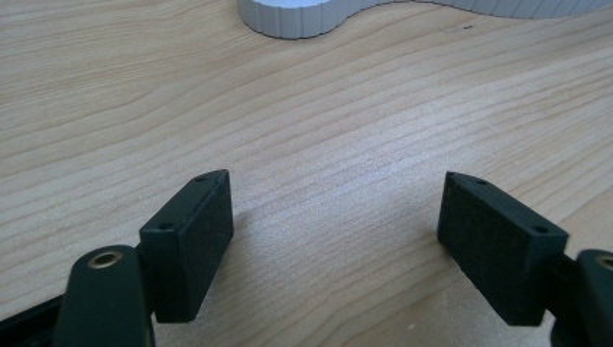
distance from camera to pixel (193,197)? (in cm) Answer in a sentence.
The distance from the camera to pixel (193,197) is 8.5 centimeters.
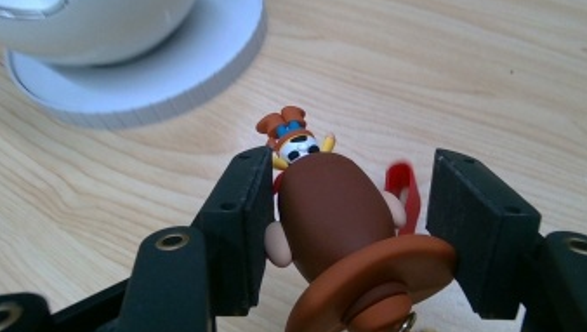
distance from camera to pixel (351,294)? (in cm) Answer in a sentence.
The distance from the camera to pixel (351,294) is 7.4 centimeters.
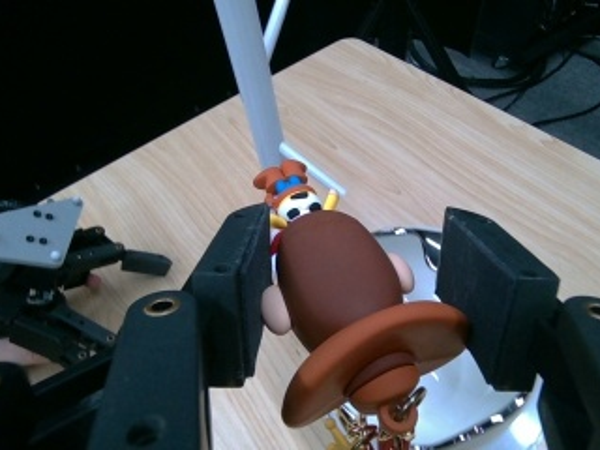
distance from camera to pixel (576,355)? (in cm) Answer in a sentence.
The distance from the camera to pixel (576,355) is 6.0 centimeters.
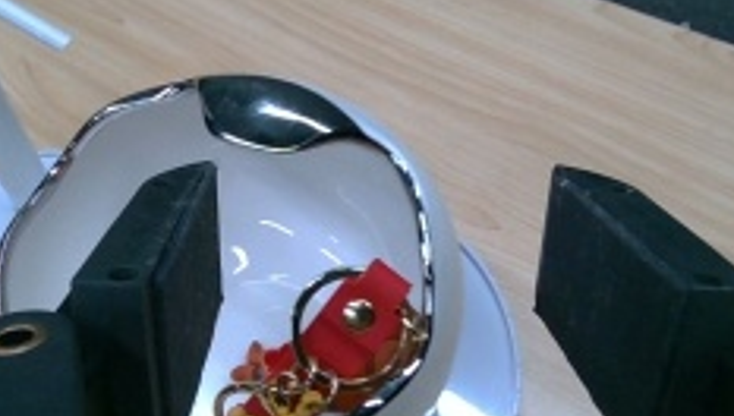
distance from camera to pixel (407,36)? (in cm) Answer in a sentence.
The distance from the camera to pixel (407,36) is 38.9 centimeters.
